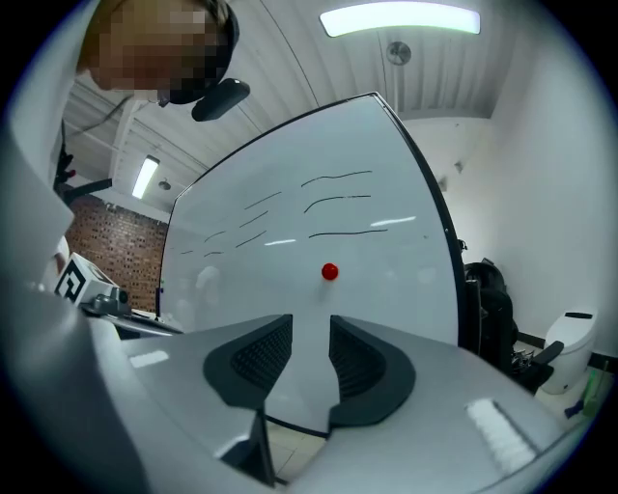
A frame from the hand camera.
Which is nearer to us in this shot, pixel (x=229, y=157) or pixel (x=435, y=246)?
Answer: From the camera's viewpoint, the closer of pixel (x=229, y=157) and pixel (x=435, y=246) is pixel (x=435, y=246).
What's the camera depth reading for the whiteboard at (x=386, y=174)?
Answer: The camera's distance to the whiteboard at (x=386, y=174) comes out to 23.0 centimetres.
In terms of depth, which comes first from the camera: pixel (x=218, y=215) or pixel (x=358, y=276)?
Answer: Looking at pixel (x=218, y=215) and pixel (x=358, y=276), the camera sits closer to pixel (x=358, y=276).
